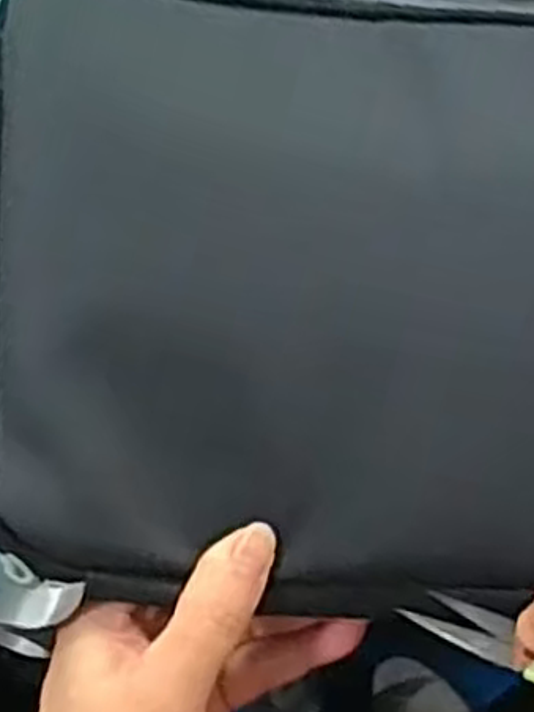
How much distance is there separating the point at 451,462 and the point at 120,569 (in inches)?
4.52

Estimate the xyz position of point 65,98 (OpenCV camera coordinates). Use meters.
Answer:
(-0.065, -0.081, 0.362)

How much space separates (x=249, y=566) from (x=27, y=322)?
0.102 meters

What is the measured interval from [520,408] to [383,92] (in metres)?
0.115

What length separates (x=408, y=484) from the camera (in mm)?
345

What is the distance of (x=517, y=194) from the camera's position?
381 millimetres

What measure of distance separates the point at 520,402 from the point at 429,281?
0.169ft

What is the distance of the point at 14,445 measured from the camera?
323 mm

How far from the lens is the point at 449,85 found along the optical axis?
38.4 centimetres

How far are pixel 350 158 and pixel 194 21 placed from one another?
68mm

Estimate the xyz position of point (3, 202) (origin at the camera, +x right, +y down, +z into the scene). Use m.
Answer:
(-0.084, -0.048, 0.352)

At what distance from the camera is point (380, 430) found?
1.144 feet

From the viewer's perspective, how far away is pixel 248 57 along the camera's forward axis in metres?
0.366

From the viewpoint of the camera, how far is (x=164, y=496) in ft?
1.063

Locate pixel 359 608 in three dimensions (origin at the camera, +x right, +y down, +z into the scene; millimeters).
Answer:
(29, 80, 330)

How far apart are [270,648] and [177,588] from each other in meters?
0.045

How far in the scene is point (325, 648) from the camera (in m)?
0.342

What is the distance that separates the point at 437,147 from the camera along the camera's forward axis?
376 millimetres
